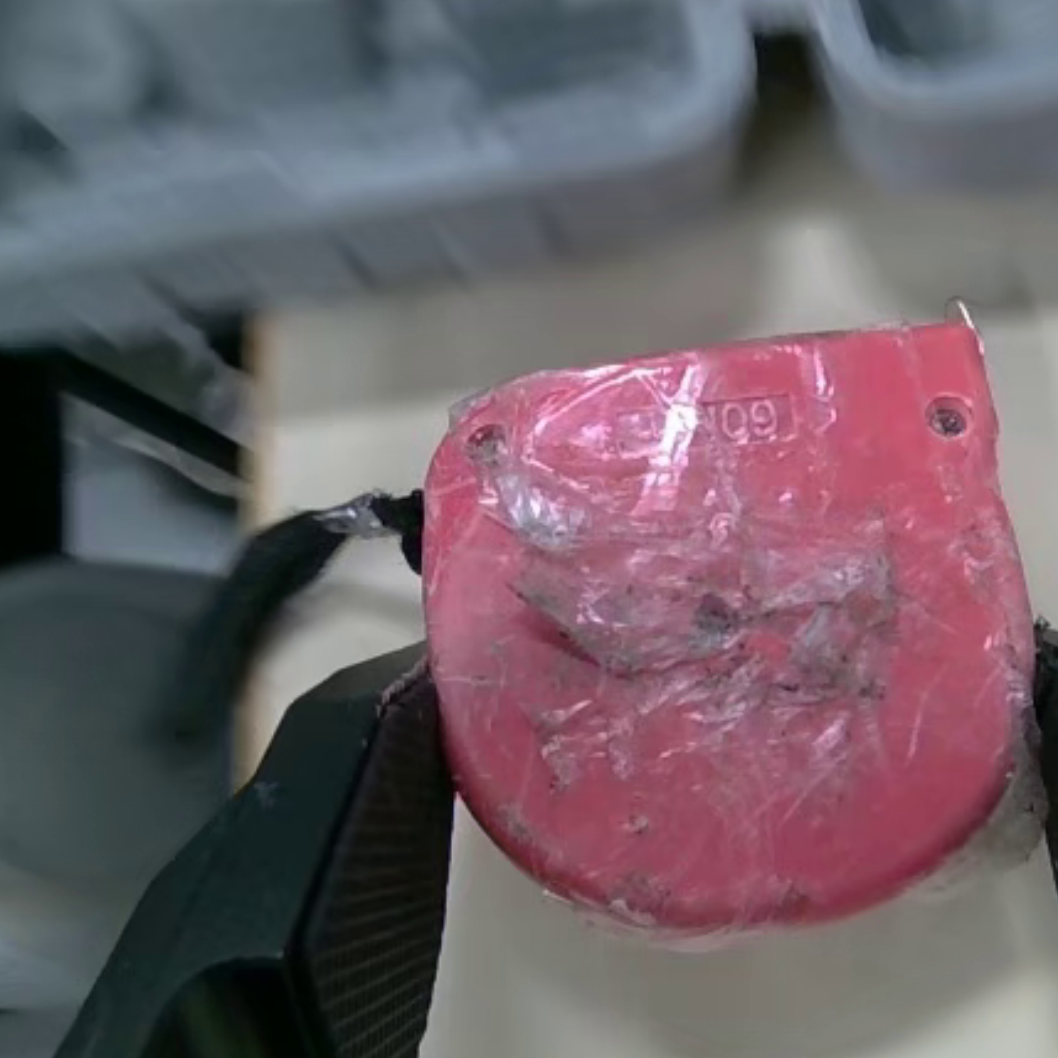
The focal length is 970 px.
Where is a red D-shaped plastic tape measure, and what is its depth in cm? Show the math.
Pixel: (733, 622)
Opposite edges: (436, 680), (1025, 598)
Span in the image = sqrt((1025 - 436)**2 + (680 - 598)**2) = 595 px
Actual span ~ 5.5 cm
Depth = focal length * actual span / span in the image = 970 * 5.5 / 595 = 9.0 cm
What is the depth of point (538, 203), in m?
0.12
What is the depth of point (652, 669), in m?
0.09
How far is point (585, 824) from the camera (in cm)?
8.5
